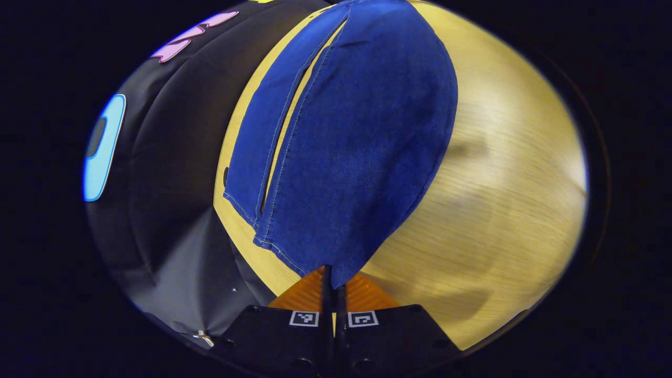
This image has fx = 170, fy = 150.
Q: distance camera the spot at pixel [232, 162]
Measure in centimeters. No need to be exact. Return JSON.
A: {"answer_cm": 30}
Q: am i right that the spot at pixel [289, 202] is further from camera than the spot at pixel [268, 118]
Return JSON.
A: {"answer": false}
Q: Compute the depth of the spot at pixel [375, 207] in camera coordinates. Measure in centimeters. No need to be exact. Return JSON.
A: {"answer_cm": 11}
